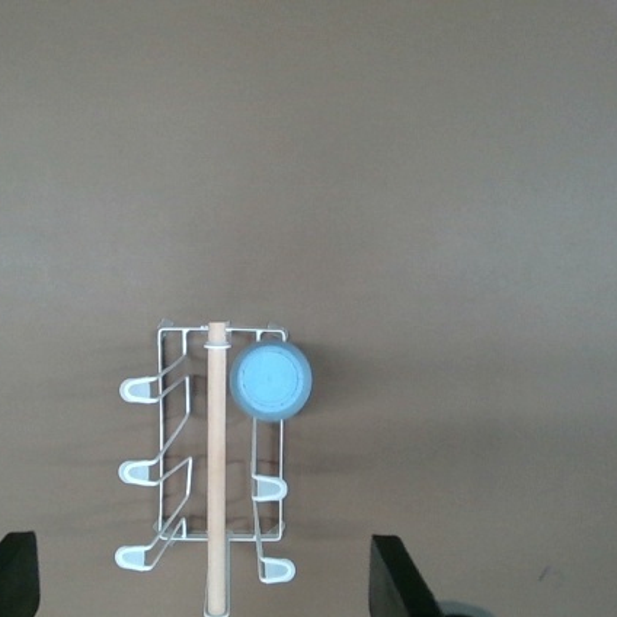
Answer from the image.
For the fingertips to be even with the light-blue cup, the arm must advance 28.2 centimetres.
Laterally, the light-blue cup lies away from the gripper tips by 3.5 centimetres to the right.
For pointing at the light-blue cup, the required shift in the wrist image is up.
